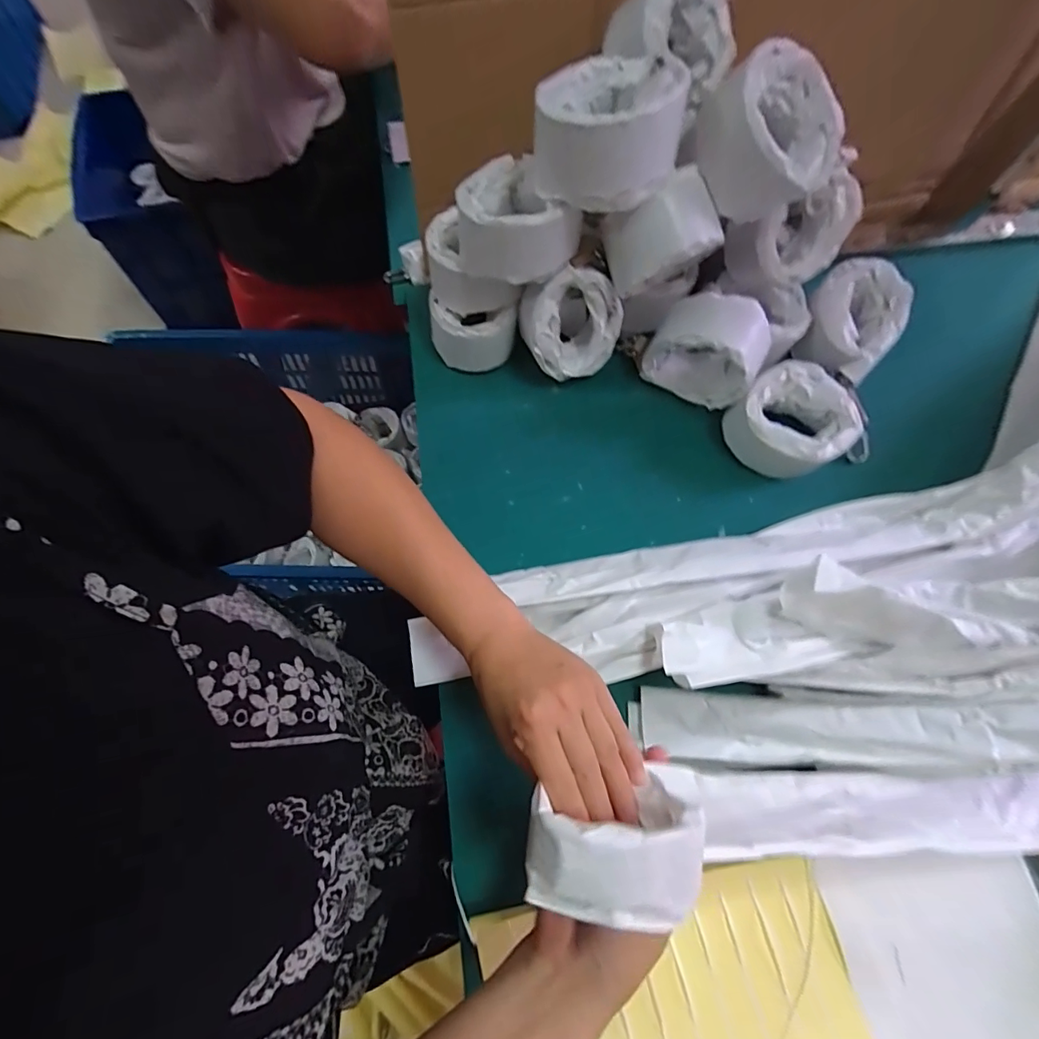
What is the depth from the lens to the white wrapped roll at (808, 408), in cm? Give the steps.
Opposite edges: (838, 381), (753, 471)
Real size across the view: about 11.5 cm
Apparent size = sqrt((838 - 753)^2 + (471 - 381)^2) = 124 px
Focal length: about 480 px
Distance = focal length * real size / apparent size = 480 * 11.5 / 124 = 44.5 cm
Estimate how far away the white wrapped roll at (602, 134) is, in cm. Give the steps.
Opposite edges: (604, 55), (604, 214)
Real size across the view: about 10.9 cm
Apparent size = 214 - 55 = 159 px
Distance = focal length * real size / apparent size = 480 * 10.9 / 159 = 32.9 cm
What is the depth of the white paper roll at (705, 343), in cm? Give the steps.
Opposite edges: (743, 296), (689, 403)
Real size across the view: about 11.3 cm
Apparent size = sqrt((743 - 689)^2 + (403 - 296)^2) = 120 px
Distance = focal length * real size / apparent size = 480 * 11.3 / 120 = 45.2 cm
